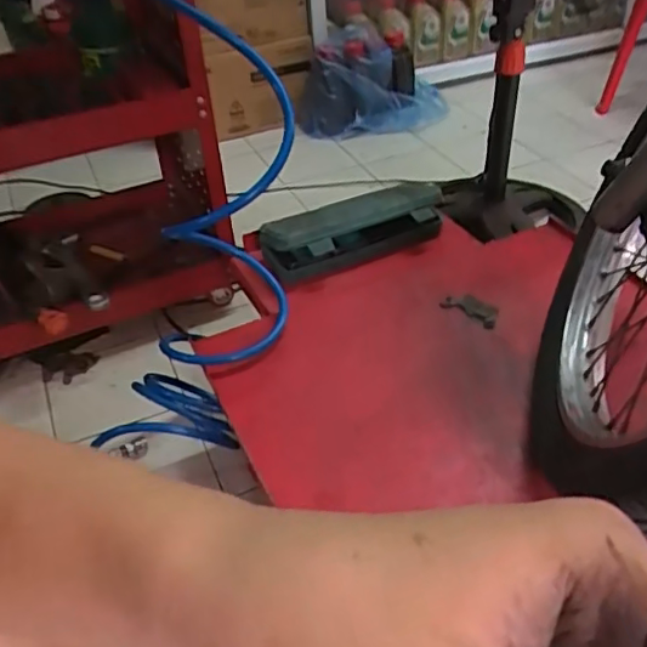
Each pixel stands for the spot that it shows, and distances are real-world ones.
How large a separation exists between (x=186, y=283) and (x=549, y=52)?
1.60 metres

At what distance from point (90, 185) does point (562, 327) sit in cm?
116.5

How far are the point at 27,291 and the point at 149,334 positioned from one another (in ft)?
0.75

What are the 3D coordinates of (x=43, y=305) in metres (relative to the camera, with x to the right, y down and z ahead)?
(-0.418, -0.027, 1.022)

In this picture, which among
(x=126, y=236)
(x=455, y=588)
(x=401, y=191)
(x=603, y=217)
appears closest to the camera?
(x=455, y=588)

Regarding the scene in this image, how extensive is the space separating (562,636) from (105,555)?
10.6cm

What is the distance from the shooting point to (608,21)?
6.805ft

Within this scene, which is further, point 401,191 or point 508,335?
point 401,191

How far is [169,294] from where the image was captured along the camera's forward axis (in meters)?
1.14

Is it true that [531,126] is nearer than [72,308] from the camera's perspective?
No

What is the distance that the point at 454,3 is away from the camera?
201.1cm

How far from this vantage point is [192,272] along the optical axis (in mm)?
1156

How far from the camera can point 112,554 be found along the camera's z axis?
0.17 metres

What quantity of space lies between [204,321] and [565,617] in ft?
3.78

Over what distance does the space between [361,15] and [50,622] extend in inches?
76.81

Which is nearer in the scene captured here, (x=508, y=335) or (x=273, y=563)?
(x=273, y=563)

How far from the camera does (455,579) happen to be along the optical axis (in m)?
0.13

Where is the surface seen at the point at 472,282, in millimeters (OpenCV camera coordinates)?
(210, -58, 960)

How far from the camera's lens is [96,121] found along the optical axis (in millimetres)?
935

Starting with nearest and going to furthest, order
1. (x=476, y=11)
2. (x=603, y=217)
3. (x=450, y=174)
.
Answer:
(x=603, y=217)
(x=450, y=174)
(x=476, y=11)

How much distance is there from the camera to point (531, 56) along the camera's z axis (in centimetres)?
218.8

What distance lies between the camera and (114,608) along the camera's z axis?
0.543ft

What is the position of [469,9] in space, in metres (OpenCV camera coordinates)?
(0.436, -0.941, 2.051)
